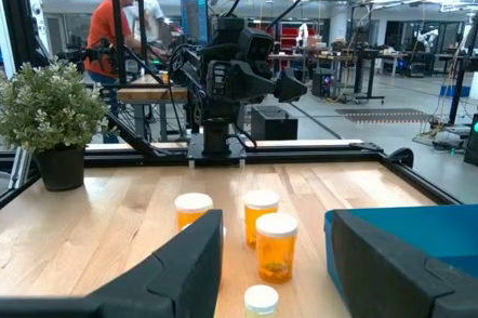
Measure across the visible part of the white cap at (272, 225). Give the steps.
Actual size ≈ 4.3 cm
Edges: (256, 225), (296, 225)
Apparent size = 296 - 256 = 40 px
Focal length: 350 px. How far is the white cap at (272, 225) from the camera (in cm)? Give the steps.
Depth = focal length × actual size / apparent size = 350 × 4.3 / 40 = 37.6 cm
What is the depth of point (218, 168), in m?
0.75
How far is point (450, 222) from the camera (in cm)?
42.9
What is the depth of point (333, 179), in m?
0.70
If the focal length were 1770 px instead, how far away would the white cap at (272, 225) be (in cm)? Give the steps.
Depth = focal length × actual size / apparent size = 1770 × 4.3 / 40 = 190.3 cm
